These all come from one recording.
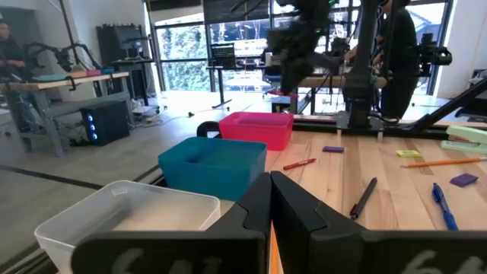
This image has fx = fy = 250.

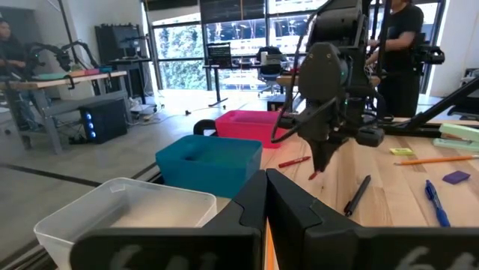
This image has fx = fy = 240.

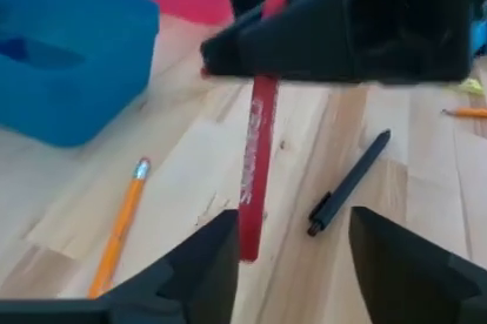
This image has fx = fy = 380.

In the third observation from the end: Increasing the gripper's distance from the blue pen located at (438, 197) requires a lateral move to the left.
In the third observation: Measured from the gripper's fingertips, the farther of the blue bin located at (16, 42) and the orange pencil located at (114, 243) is the blue bin.
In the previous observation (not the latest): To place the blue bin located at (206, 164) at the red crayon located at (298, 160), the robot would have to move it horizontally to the right in the image.
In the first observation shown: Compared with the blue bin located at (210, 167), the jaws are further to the right in the image.
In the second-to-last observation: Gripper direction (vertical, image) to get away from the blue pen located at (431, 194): up.
